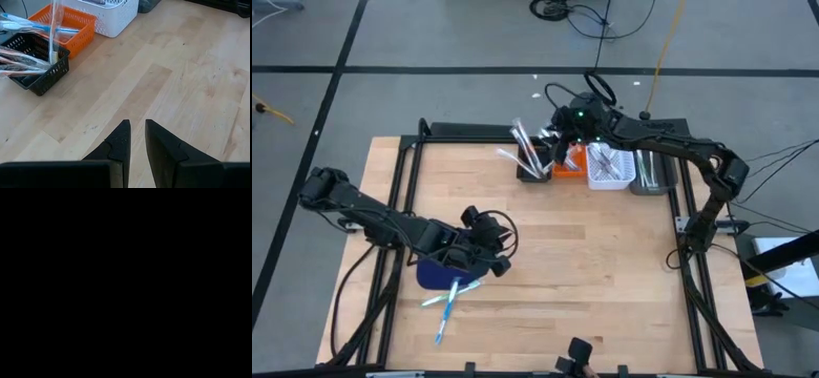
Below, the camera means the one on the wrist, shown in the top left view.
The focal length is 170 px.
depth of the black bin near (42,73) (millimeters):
332
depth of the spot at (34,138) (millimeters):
291
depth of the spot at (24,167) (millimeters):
35
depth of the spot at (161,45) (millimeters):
414
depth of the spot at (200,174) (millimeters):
45
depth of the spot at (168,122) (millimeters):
300
